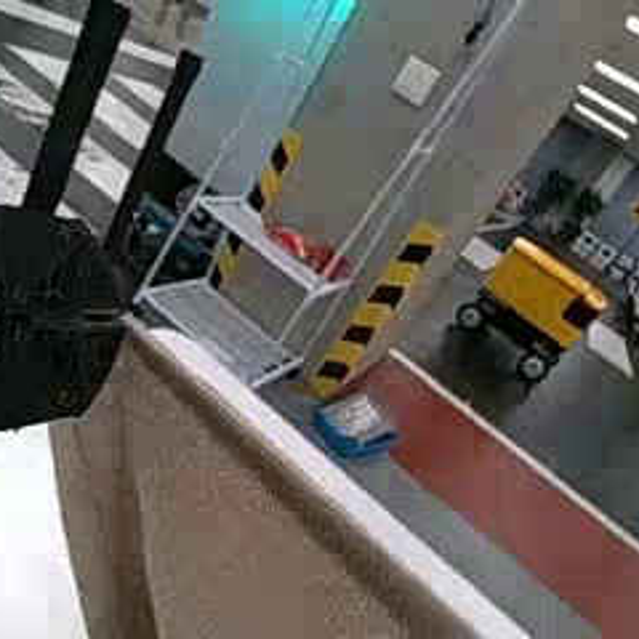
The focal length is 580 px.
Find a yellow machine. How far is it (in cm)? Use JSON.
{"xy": [539, 302], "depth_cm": 379.5}
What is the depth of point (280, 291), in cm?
230.0
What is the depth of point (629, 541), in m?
2.71
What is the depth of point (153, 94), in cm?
511.6
